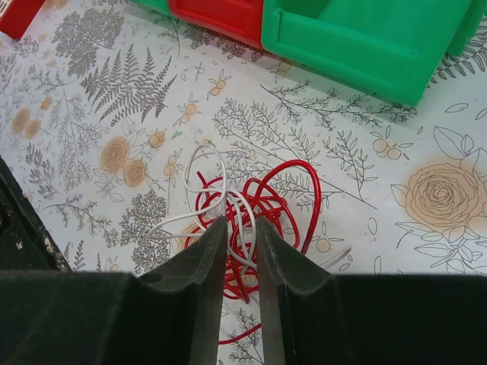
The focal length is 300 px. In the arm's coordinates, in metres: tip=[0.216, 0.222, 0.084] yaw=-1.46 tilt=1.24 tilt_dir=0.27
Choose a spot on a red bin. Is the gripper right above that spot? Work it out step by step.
Red bin: at (233, 18)
Where the gripper would land: (284, 243)
Offset right in the image ≈ -0.019 m
Offset up in the image ≈ 0.171 m
Image right, in the arm's axes = (cos(yaw), sin(yaw)) = (cos(-1.46), sin(-1.46)) = (0.111, -0.994)
Image up, in the arm's axes = (-sin(yaw), cos(yaw)) = (0.994, 0.111)
Move = offset right × image right + offset up × image up = -0.019 × (0.111, -0.994) + 0.171 × (0.994, 0.111) = (0.168, 0.038) m
Goal = tip + move = (0.216, 0.222) + (0.168, 0.038) = (0.384, 0.260) m
Distance to move = √(0.168² + 0.038²) = 0.172 m
Lined up (within 0.02 m)? 0.172 ≥ 0.02, so no
